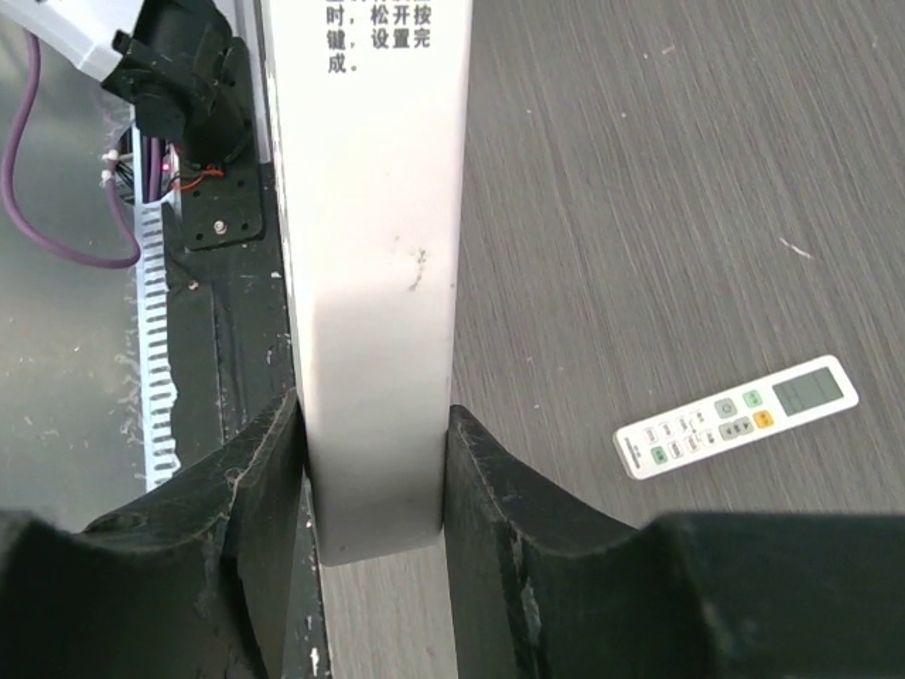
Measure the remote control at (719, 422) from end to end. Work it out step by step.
Physical size ≈ 15.1 cm
Opposite edges: (622, 457), (847, 378)
Size in pixels = √((847 - 622)² + (457 - 378)²) = 238 px
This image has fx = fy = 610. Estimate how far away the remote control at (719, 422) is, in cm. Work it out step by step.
Depth = focal length · physical size / size in pixels = 610 · 15.1 / 238 = 38.7 cm
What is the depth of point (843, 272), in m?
0.420
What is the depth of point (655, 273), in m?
0.443
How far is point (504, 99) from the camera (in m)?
0.498
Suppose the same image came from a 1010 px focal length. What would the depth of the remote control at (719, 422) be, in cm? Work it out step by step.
Depth = focal length · physical size / size in pixels = 1010 · 15.1 / 238 = 64.1 cm
